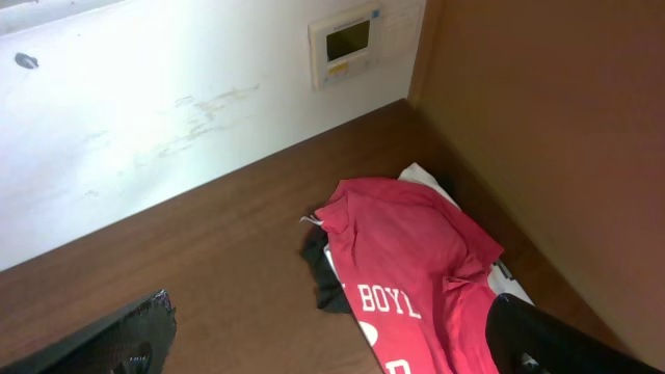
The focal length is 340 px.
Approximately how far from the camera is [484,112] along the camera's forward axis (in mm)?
609

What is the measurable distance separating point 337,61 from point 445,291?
421 mm

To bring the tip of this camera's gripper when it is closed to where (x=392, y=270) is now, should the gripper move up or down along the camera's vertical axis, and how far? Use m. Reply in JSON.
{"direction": "down", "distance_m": 0.105}

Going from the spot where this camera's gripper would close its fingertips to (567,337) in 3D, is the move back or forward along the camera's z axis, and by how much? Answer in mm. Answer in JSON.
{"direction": "back", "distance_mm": 28}

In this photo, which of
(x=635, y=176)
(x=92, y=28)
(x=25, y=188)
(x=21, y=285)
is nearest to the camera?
(x=92, y=28)

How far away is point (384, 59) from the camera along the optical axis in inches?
25.61

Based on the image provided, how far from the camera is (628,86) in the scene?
392 mm

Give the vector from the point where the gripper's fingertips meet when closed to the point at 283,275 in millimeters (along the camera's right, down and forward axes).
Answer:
(-80, 119, 486)

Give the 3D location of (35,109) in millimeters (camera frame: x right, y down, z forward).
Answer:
(-359, -94, 408)

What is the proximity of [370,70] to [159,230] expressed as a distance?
501 mm

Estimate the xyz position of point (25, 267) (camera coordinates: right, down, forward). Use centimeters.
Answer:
(-54.1, 14.4, 59.4)

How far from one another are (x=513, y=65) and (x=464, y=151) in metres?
0.212

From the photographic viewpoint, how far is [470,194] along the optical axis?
662mm

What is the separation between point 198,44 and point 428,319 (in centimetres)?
51.8

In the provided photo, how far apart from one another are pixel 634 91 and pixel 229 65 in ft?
1.698

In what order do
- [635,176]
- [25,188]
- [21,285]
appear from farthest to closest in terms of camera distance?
1. [21,285]
2. [25,188]
3. [635,176]

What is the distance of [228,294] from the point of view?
1.858ft

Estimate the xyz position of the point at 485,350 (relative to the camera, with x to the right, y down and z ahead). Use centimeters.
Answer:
(23.4, 24.6, 50.2)

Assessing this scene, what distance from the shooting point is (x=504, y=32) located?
511mm

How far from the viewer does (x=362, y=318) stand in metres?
0.529

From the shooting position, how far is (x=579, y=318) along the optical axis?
21.29 inches

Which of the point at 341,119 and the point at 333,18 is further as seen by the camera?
the point at 341,119

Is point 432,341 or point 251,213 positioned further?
point 251,213

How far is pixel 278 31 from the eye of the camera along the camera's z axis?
49.1 centimetres

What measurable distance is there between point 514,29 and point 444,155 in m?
0.273

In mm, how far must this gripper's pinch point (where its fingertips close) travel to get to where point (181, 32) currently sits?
441
